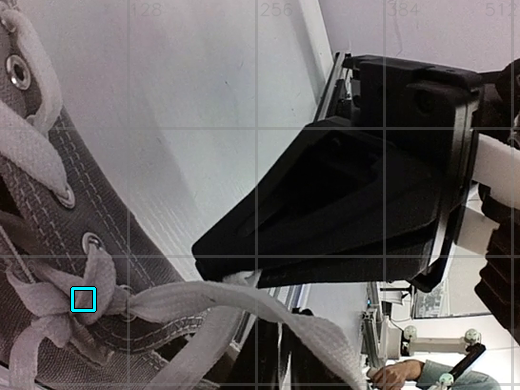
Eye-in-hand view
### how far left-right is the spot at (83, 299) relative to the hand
Something like 4.7 cm to the left.

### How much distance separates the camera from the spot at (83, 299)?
Depth: 5.8 cm.

